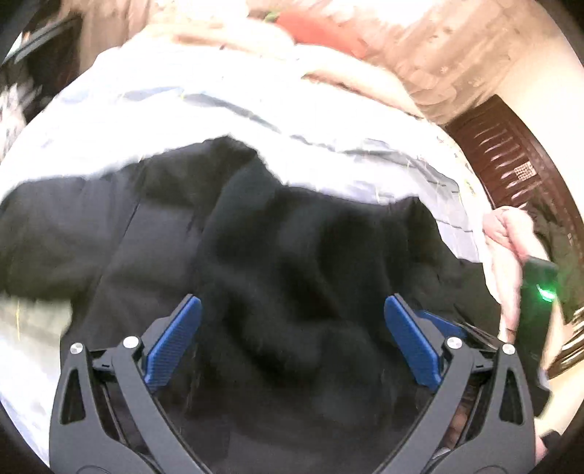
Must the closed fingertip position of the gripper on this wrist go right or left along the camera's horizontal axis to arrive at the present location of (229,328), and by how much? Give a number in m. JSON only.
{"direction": "left", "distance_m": 0.063}

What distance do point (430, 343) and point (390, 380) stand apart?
0.872 ft

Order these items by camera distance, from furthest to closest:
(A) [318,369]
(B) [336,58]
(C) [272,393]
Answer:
(B) [336,58]
(A) [318,369]
(C) [272,393]

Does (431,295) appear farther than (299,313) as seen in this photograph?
Yes

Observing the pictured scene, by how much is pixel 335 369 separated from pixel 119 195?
334 mm

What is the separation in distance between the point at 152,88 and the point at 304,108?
1.307 ft

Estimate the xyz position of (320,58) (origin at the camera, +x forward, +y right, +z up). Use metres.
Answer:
(0.661, 0.109, 0.654)

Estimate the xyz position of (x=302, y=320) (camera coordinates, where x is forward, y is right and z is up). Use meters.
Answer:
(0.244, 0.013, -0.101)

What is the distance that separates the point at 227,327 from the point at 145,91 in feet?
1.630

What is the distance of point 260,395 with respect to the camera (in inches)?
7.23

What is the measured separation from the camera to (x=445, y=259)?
38.8 cm

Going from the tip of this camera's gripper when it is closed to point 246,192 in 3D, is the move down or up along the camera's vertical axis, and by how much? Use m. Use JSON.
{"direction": "up", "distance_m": 0.084}

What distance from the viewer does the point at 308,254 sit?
26.6 centimetres

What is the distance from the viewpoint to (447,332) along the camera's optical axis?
18.8cm

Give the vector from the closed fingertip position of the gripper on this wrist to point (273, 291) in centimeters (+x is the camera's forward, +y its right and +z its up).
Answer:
(11.6, -2.0, -3.1)

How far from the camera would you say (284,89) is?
0.568 meters

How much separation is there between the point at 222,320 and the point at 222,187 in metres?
0.166

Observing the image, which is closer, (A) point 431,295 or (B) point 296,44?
(A) point 431,295

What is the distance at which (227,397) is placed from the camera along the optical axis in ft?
0.559

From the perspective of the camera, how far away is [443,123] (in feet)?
3.964

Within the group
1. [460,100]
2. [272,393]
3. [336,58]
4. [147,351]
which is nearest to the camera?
[147,351]

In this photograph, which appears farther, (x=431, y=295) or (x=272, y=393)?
(x=431, y=295)

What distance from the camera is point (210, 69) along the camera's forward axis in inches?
19.35

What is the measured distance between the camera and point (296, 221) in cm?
28.1

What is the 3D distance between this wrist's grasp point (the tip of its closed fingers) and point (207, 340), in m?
0.125

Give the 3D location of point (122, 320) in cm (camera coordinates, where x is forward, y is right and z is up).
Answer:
(15.5, -15.7, -8.3)

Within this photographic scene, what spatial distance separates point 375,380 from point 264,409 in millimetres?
157
